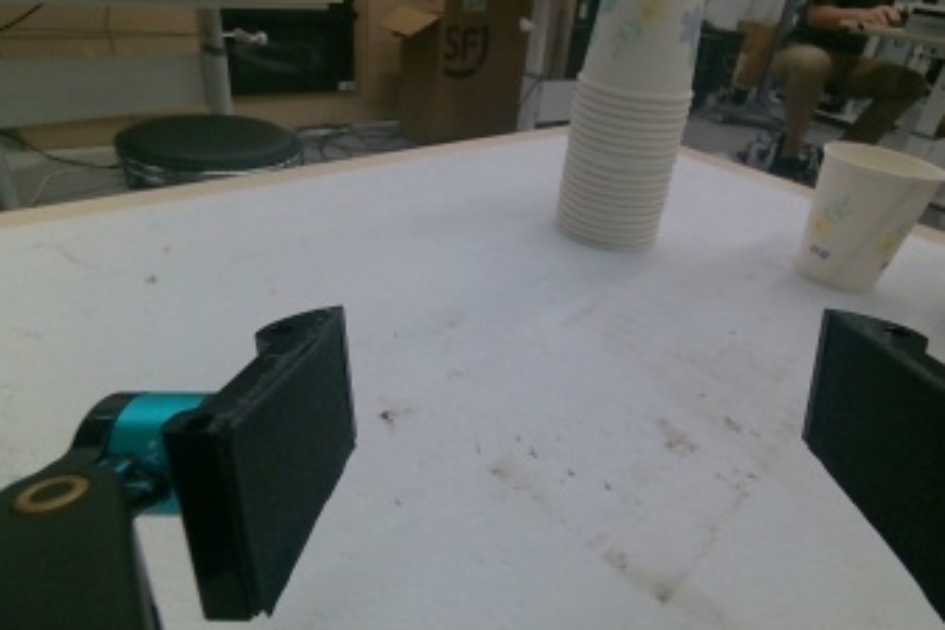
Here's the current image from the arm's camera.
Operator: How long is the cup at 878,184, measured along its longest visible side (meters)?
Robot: Around 0.100 m
